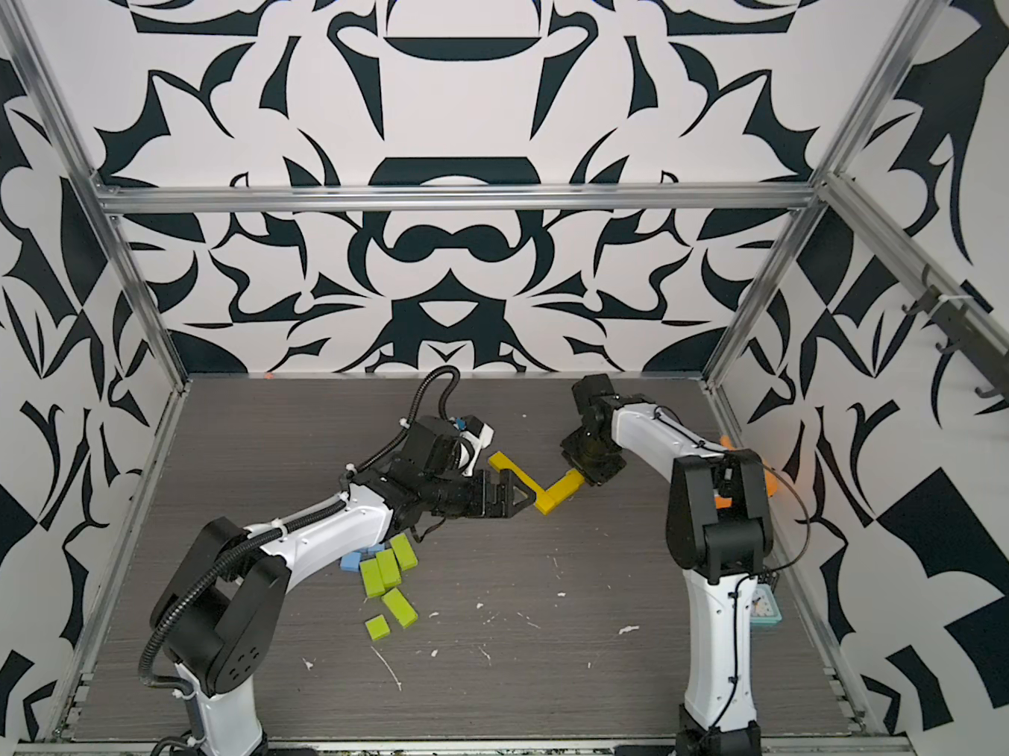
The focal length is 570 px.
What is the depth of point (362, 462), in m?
0.72
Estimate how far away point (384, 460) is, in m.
0.72
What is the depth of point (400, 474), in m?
0.71
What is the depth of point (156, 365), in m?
1.20
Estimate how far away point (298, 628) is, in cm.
88.4
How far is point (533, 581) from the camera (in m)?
0.94
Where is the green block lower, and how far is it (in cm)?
(394, 601), 90.2 cm
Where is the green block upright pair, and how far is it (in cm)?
(379, 574), 93.2 cm
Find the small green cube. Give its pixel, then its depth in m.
(378, 628), 0.877 m
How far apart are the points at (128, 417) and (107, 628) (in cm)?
39.5
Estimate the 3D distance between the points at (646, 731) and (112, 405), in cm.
102.6
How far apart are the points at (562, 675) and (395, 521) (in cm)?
39.6
